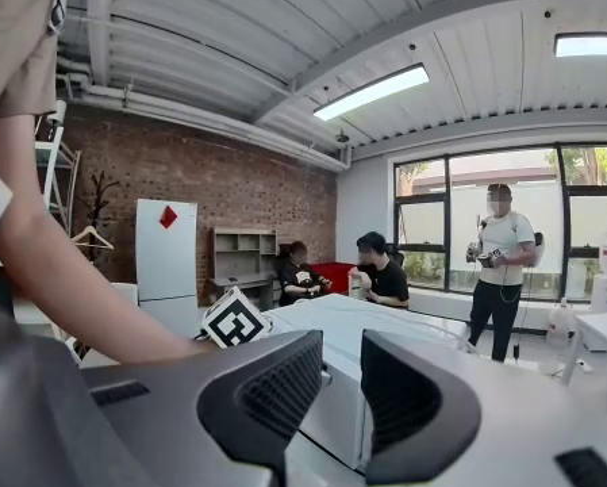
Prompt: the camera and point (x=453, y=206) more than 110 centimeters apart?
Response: yes

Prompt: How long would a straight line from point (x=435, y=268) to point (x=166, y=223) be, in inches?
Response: 139 inches

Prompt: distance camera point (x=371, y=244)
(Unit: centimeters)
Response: 171 centimeters

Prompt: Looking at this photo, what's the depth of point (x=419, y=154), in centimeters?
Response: 282 centimeters

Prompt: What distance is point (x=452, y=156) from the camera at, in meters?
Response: 2.53 meters

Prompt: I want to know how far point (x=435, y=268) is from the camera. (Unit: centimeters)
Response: 281 centimeters

